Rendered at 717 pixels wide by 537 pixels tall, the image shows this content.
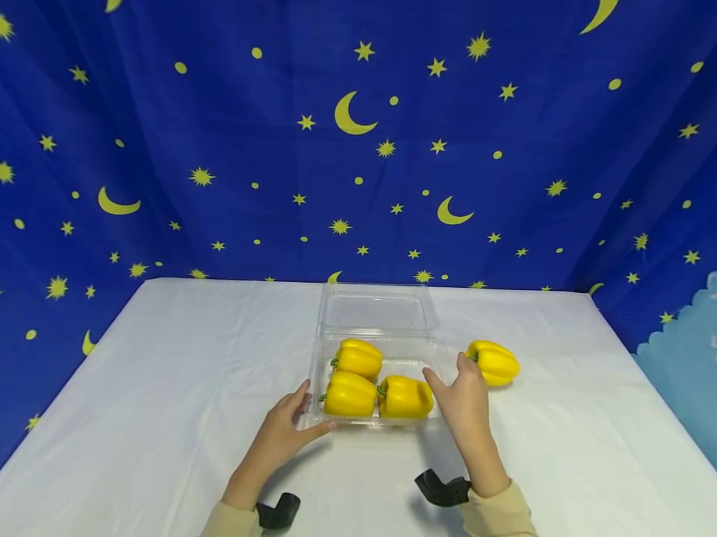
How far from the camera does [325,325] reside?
0.703 meters

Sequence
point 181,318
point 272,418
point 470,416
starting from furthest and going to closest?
point 181,318 > point 272,418 > point 470,416

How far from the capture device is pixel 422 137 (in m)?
0.593

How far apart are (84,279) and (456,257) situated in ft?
2.295

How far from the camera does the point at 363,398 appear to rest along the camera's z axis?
524 millimetres

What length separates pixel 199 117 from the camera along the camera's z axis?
1.767ft

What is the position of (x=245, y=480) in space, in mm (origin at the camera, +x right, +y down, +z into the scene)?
(-132, 277, 409)

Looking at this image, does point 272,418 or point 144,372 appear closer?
point 272,418

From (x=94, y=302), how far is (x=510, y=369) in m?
0.739

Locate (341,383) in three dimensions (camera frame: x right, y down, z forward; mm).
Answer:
(-25, 192, 529)

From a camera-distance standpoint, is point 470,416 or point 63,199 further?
point 63,199

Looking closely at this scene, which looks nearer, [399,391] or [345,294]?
[399,391]

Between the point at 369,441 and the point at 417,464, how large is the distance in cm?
7.5

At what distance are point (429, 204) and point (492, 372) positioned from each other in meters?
0.349

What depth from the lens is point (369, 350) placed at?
58.5cm

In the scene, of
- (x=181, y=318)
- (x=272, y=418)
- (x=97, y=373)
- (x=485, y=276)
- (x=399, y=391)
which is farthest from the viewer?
(x=485, y=276)

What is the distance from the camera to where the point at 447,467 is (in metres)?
0.505

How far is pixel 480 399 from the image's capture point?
1.428ft

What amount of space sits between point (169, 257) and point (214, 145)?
1.055ft

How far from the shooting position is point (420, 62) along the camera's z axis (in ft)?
1.681

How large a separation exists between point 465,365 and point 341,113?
454 millimetres

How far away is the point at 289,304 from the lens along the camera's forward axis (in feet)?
2.457

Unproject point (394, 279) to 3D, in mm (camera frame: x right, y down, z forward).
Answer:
(82, 27, 800)
